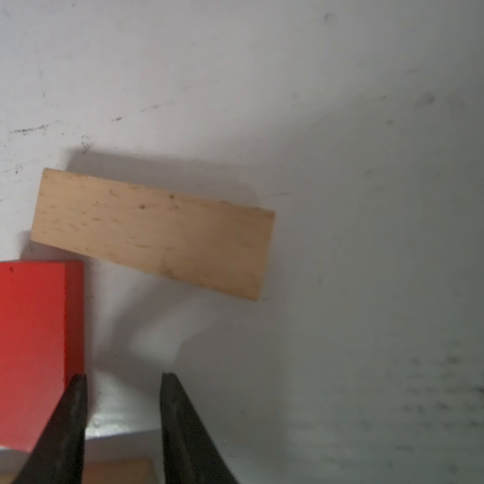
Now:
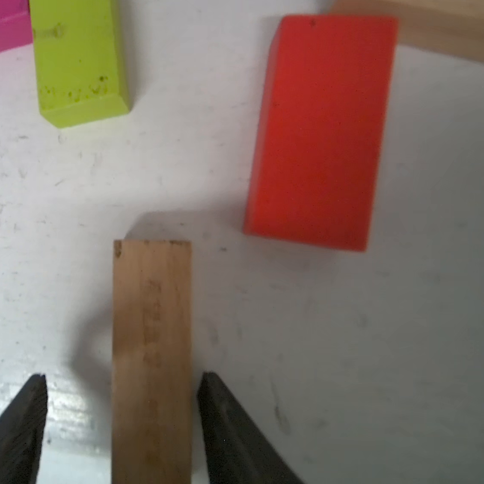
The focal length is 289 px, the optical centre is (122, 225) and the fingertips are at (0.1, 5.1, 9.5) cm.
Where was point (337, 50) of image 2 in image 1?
[30, 288]
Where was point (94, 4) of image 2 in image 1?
out of view
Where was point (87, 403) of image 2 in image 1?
out of view
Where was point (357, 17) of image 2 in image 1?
[40, 262]
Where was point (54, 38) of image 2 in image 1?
out of view
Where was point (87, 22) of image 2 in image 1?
out of view
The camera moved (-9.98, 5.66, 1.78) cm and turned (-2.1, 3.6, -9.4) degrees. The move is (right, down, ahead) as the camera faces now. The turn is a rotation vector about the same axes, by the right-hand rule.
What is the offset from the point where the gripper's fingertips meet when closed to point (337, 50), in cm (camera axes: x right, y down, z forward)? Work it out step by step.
In image 1: (30, 288)
Lens distortion: small
With the camera's turn undone = (30, 288) rotated by (2.1, -3.6, 9.4) degrees = (2, 261)
Parallax in x = 2 - 337 = -335 px
Pixels from centre = 2 - 122 = -120 px
Depth = (focal length * move right - pixels from centre * move ahead) / parallax = (289 * (-9.98) - (-120) * 1.78) / (-335) = (-2884.22 - (-213.6)) / (-335) = -2670.62 / (-335) = 8.0 cm
Right of the camera ~ 5.9 cm
Down from the camera ~ -4.5 cm
From the fingertips = (right, down, depth) - fingertips = (5.9, -4.5, 8.0) - (0.1, 5.1, 9.5) = (5.8, -9.6, -1.5) cm
Between the fingers? no
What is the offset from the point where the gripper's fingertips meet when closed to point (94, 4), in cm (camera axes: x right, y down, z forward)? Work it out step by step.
In image 1: out of view, so can't triangulate
Estimated depth ~ 9.7 cm
Right of the camera ~ -0.9 cm
Down from the camera ~ -6.9 cm
From the fingertips = (right, down, depth) - fingertips = (-0.9, -6.9, 9.7) - (0.1, 5.1, 9.5) = (-1.0, -12.0, 0.2) cm
Between the fingers? no
